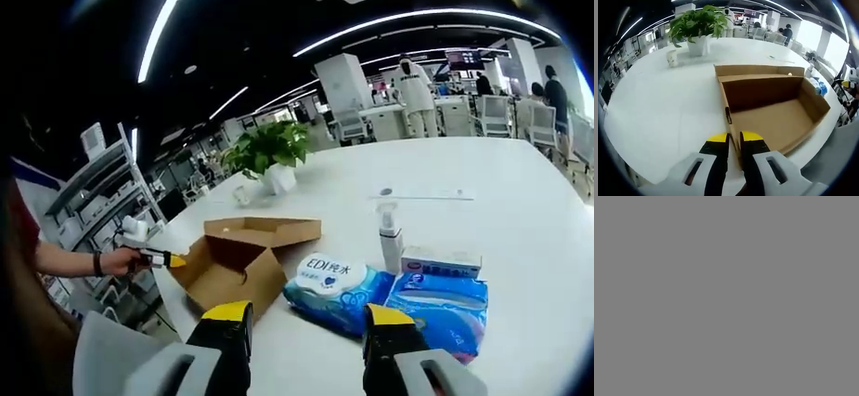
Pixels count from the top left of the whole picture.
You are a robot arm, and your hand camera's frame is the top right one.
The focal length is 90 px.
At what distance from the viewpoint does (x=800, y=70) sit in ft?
0.783

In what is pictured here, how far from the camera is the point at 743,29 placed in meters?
2.400

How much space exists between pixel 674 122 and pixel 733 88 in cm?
18.0

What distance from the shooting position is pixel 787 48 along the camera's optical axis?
0.972m

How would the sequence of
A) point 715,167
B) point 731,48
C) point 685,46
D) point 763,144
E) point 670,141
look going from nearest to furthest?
point 715,167, point 763,144, point 670,141, point 731,48, point 685,46

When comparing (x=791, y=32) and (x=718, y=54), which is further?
(x=791, y=32)

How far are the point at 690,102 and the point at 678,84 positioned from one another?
114 millimetres

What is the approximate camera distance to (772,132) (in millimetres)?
171

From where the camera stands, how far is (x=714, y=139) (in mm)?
91

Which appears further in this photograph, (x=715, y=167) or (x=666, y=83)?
(x=666, y=83)

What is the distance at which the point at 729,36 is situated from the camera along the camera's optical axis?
2297 millimetres

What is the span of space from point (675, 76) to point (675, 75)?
0.016 m

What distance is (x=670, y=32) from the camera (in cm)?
28.0

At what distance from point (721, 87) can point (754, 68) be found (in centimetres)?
20.4

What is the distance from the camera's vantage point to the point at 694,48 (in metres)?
0.407

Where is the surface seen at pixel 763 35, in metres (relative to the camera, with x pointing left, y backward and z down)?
(-1.101, -2.390, -2.079)

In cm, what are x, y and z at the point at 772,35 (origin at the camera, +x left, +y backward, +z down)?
(-145.5, -231.7, -211.3)

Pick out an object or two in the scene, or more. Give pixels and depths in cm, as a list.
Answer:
- paper cup (672, 58): 33.5 cm
- potted plant (697, 24): 28.4 cm
- white table (659, 106): 21.0 cm
- brown cardboard shoe box (773, 118): 19.8 cm
